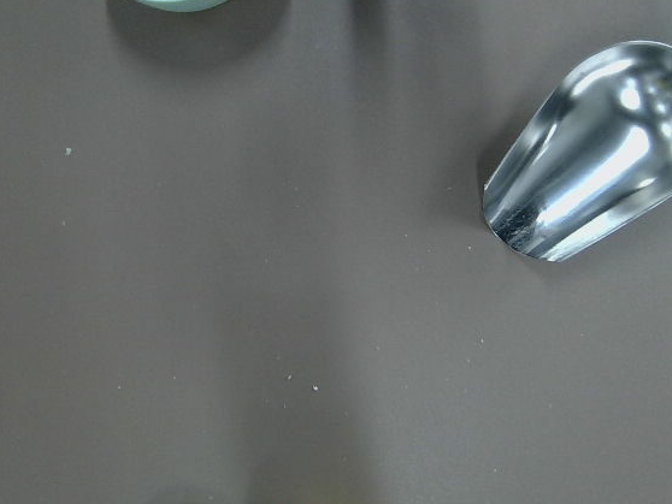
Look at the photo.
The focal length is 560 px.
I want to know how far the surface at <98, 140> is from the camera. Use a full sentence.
In this image, the depth of the surface at <98, 140> is roughly 16.0 inches.
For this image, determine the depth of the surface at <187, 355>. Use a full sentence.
As far as I can tell, the surface at <187, 355> is 15.7 inches from the camera.
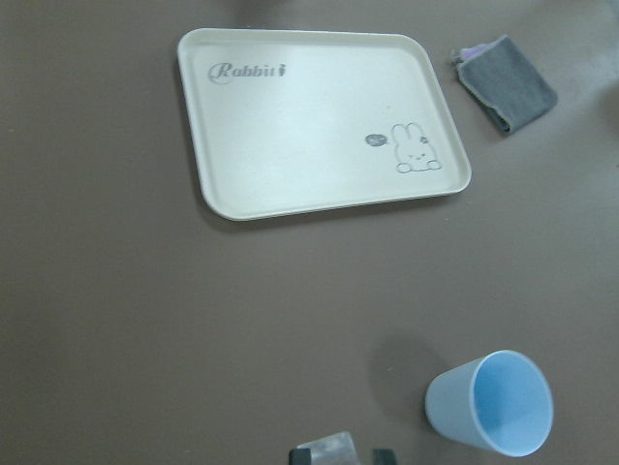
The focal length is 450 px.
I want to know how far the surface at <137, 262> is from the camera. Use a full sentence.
In this image, the depth of the surface at <137, 262> is roughly 15.0 inches.
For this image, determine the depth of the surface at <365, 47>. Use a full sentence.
As far as I can tell, the surface at <365, 47> is 22.0 inches from the camera.
